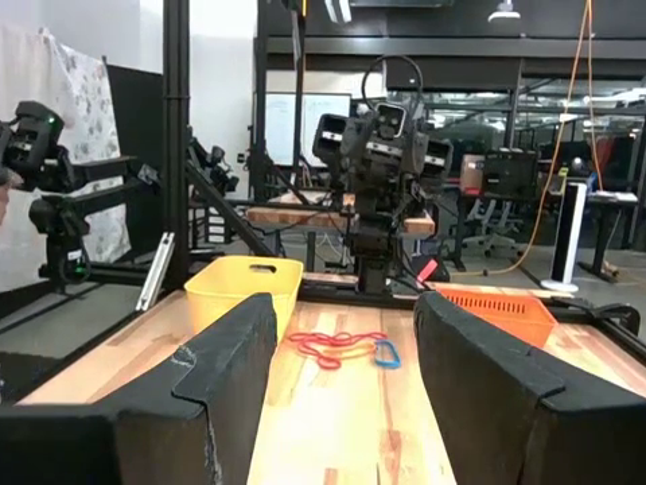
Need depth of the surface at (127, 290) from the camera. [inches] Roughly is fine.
33 inches.

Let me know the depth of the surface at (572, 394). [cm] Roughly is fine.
6 centimetres.

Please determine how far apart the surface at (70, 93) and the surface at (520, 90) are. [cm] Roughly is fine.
356 centimetres.

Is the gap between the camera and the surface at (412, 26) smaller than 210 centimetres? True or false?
False.

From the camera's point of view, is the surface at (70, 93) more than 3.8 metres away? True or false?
False.

